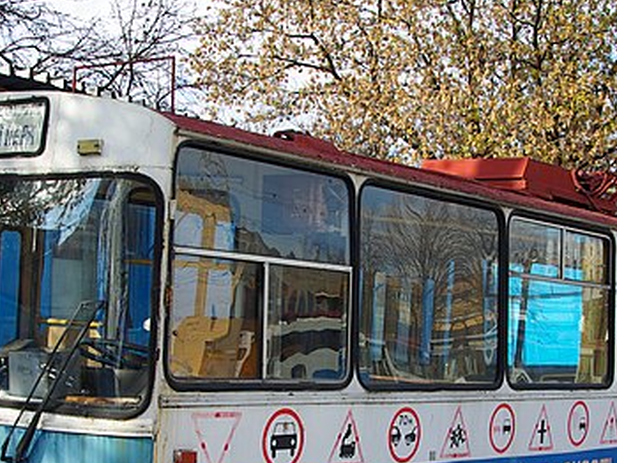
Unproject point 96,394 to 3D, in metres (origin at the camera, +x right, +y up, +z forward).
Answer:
(-0.92, -0.71, 5.26)

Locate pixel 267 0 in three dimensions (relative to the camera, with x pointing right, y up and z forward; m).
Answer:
(-0.81, 4.66, 24.95)

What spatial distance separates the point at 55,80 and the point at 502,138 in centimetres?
997

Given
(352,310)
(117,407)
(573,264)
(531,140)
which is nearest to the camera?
(117,407)

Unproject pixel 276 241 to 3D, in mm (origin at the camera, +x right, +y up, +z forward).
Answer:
(-154, -48, 5915)

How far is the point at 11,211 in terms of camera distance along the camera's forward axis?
569 centimetres

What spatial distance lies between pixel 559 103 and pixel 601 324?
1321cm

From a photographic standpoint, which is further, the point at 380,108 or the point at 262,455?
the point at 380,108

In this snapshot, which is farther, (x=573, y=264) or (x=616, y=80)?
(x=616, y=80)

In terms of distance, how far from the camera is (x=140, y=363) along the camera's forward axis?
17.2 feet

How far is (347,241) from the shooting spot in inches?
251

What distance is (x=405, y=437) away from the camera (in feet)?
21.8

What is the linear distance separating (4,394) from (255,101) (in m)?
19.5

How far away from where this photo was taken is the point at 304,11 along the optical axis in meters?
24.5

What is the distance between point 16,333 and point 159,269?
832 mm

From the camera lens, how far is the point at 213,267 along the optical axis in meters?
5.56

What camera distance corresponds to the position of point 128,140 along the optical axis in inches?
211

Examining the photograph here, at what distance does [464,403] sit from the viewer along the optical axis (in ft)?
23.3

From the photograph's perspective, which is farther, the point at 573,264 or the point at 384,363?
the point at 573,264

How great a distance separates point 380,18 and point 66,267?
1862 cm

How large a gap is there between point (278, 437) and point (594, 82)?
16.8 meters

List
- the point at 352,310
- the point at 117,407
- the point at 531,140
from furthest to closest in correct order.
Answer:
the point at 531,140
the point at 352,310
the point at 117,407

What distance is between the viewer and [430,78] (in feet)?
73.5
